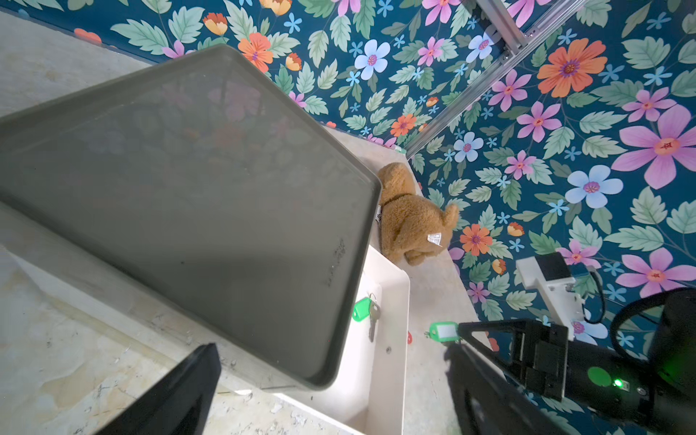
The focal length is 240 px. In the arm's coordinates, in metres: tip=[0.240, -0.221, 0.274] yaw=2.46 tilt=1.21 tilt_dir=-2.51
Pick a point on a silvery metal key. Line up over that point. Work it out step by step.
Silvery metal key: at (375, 311)
Spot straight below the gripper: (286, 372)
Offset right in the picture ≈ 0.267 m
Offset up in the picture ≈ 0.136 m
Picture right, in the arm's axes = (cos(yaw), sin(yaw)) = (cos(2.46), sin(2.46)) = (-0.777, 0.630)
Picture up, in the arm's axes = (-sin(yaw), cos(yaw)) = (-0.630, -0.777)
Move = offset right * picture right + offset up * picture up = 0.267 * (-0.777, 0.630) + 0.136 * (-0.630, -0.777) = (-0.293, 0.063) m
Goal = tip + move = (0.240, -0.221) + (-0.293, 0.063) = (-0.053, -0.158) m
Distance to move = sqrt((-0.293)^2 + 0.063^2) = 0.300 m
Already lined up (within 0.02 m)? 0.300 >= 0.02, so no
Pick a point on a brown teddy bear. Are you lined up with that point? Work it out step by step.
Brown teddy bear: at (417, 225)
Spot straight below the gripper: (286, 372)
Offset right in the picture ≈ 0.296 m
Offset up in the picture ≈ 0.273 m
Picture right, in the arm's axes = (cos(yaw), sin(yaw)) = (cos(2.46), sin(2.46)) = (-0.777, 0.630)
Picture up, in the arm's axes = (-sin(yaw), cos(yaw)) = (-0.630, -0.777)
Move = offset right * picture right + offset up * picture up = 0.296 * (-0.777, 0.630) + 0.273 * (-0.630, -0.777) = (-0.402, -0.026) m
Goal = tip + move = (0.240, -0.221) + (-0.402, -0.026) = (-0.162, -0.247) m
Distance to move = sqrt((-0.402)^2 + (-0.026)^2) = 0.403 m
Lined up (within 0.02 m)? 0.403 >= 0.02, so no
